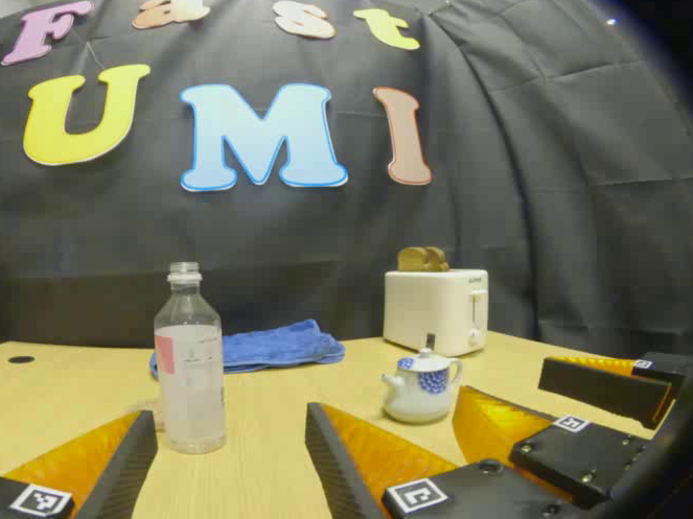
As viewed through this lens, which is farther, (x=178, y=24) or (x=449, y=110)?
(x=449, y=110)

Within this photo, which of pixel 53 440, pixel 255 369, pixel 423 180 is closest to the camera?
pixel 53 440

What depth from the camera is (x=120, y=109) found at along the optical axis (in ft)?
1.946

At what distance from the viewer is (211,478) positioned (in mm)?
224

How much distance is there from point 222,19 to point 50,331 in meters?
1.113

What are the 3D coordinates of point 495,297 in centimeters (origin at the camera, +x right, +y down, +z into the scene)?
(46.4, 11.8, 93.8)

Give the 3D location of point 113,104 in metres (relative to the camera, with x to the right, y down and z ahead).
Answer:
(-0.523, -0.450, 0.586)

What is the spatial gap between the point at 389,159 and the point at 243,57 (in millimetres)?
491

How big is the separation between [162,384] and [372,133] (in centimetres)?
80.1

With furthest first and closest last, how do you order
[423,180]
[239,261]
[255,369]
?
1. [423,180]
2. [239,261]
3. [255,369]

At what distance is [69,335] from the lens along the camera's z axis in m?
0.549

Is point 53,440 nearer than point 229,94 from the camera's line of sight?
Yes

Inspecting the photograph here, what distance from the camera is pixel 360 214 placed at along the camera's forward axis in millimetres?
789

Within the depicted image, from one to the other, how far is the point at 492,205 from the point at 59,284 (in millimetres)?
1205

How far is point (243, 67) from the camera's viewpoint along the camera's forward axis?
715mm

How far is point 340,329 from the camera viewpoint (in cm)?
77.2

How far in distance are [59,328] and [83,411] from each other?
405 millimetres

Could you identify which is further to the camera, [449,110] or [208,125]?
[449,110]

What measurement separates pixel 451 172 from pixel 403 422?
777 millimetres

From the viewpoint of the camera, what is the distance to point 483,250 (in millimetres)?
936

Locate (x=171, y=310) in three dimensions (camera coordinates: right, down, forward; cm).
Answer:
(-15.2, 5.3, 26.2)

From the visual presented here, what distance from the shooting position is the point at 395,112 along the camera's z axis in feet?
2.815

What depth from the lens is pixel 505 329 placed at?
946 millimetres
